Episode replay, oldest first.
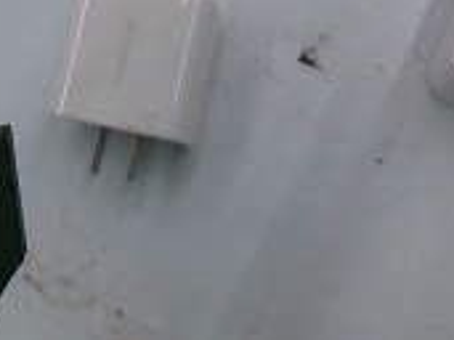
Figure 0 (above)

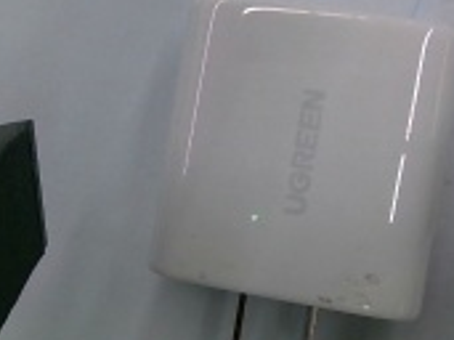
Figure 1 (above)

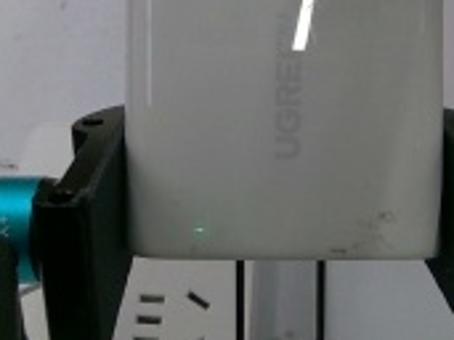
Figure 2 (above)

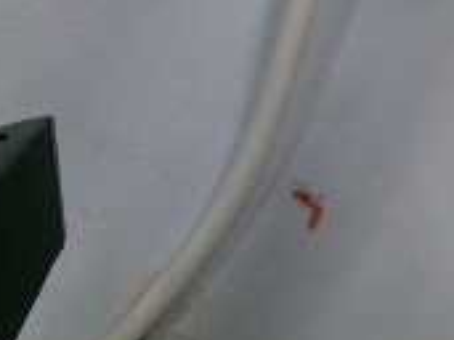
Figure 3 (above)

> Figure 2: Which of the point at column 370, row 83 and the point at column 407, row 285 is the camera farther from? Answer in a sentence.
The point at column 407, row 285 is further.
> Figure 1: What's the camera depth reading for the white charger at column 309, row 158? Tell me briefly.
About 95 mm.
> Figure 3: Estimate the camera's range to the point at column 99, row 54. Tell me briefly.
151 mm from the camera.
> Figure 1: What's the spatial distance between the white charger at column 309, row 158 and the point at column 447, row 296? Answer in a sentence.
It's about 49 mm.
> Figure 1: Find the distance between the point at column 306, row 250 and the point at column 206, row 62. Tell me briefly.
roughly 36 mm
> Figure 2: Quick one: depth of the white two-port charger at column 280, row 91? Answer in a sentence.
The white two-port charger at column 280, row 91 sits about 81 mm away.
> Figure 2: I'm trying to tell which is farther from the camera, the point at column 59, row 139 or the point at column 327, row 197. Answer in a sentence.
I'd go with the point at column 59, row 139.
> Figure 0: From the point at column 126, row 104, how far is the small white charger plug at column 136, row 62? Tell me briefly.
Roughly 14 mm in a straight line.
